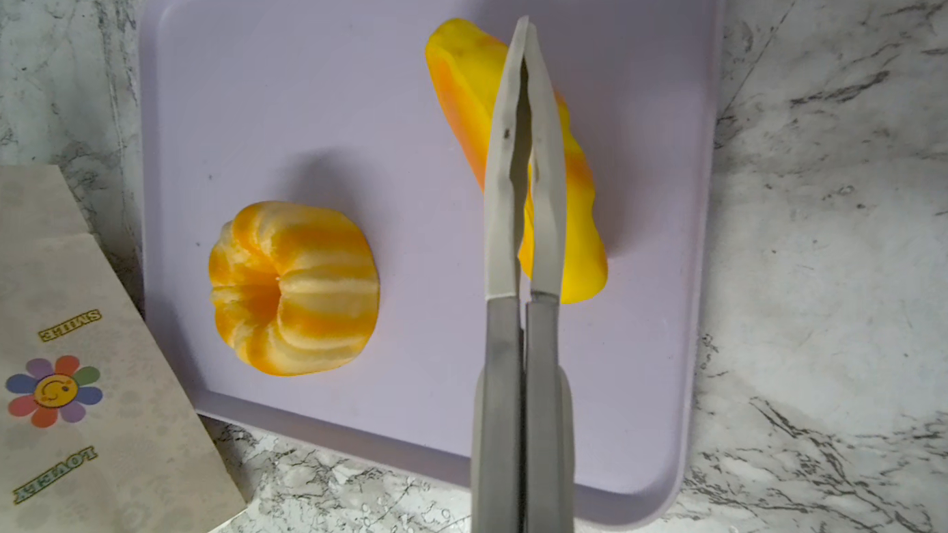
**Question:** Order the yellow bread at <291, 266> and the lilac tray at <291, 107> by distance to the camera: which is closest?
**Answer:** The yellow bread.

**Question:** How wide do my fingers need to spread to hold the yellow bread at <291, 266>? (Unit: meters) A rough figure will do.
**Answer:** Approx. 0.09 m.

**Question:** If I drew a straight line from the yellow bread at <291, 266> to the lilac tray at <291, 107>, how long would it be? (Unit: meters) A rough figure will do.
**Answer:** Approx. 0.11 m.

